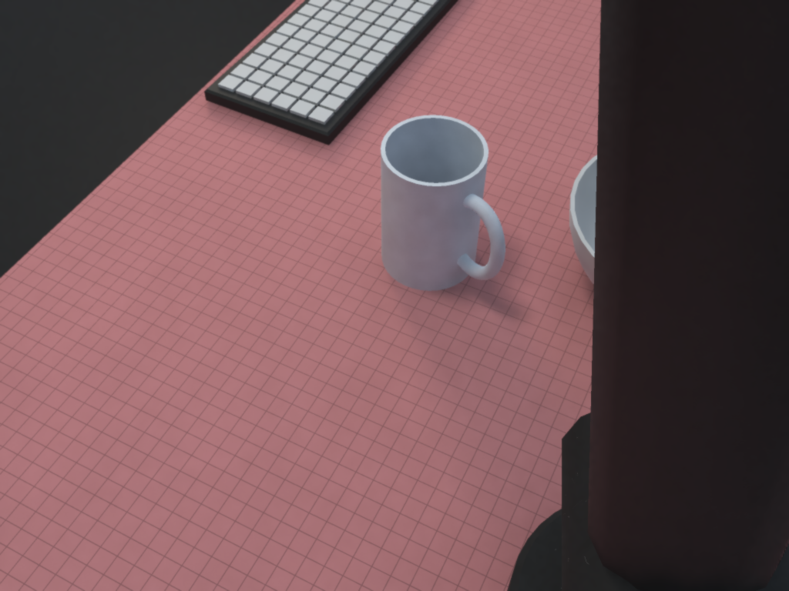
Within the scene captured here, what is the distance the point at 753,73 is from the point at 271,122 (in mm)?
624

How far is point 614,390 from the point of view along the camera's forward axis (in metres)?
0.249

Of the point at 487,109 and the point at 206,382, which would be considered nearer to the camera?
the point at 206,382

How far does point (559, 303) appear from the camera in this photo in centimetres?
61.2

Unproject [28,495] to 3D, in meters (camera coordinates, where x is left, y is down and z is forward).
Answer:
(0.225, 0.123, 0.512)

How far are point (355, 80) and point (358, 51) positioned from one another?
0.044 metres

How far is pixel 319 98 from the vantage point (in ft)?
2.413

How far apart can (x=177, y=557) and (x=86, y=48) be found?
1614 mm

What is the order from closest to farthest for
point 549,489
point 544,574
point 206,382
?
point 544,574
point 549,489
point 206,382

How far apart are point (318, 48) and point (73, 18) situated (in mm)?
1369

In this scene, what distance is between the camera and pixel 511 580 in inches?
17.68

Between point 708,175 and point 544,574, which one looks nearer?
point 708,175

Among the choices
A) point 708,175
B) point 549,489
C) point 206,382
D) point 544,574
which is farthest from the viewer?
point 206,382

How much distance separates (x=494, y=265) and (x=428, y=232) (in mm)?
50

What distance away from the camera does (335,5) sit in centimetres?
83.1

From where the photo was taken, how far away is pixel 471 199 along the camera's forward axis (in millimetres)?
550

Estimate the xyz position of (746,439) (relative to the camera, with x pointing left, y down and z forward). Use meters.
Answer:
(-0.096, 0.039, 0.228)

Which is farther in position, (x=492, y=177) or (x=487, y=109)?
(x=487, y=109)

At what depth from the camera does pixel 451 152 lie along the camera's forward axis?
60.1 cm

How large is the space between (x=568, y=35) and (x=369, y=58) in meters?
0.207

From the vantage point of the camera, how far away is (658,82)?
161mm

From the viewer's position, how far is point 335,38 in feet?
2.620

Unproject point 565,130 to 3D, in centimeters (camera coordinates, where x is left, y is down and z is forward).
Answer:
(-15.2, -14.6, 73.7)
